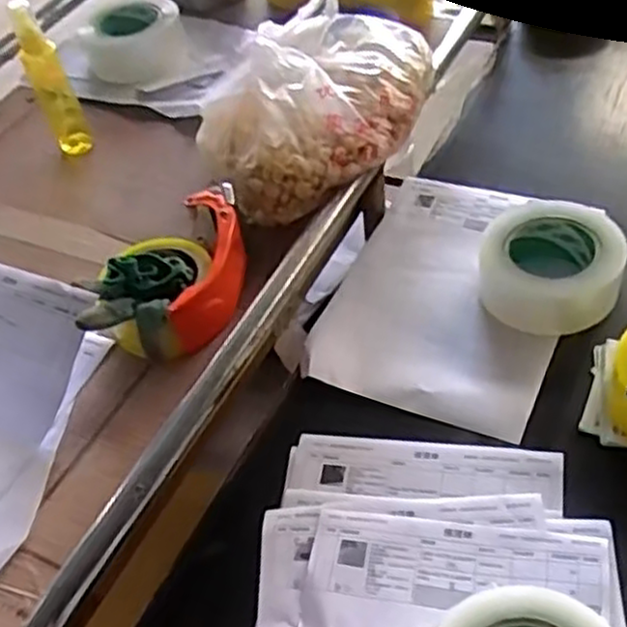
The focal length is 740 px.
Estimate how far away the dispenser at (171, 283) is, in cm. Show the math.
Opposite edges: (76, 326), (234, 204)
Real size ≈ 17.5 cm
Size in pixels = √((234 - 76)² + (326 - 204)²) = 200 px
Depth = focal length · real size / size in pixels = 740 · 17.5 / 200 = 64.8 cm
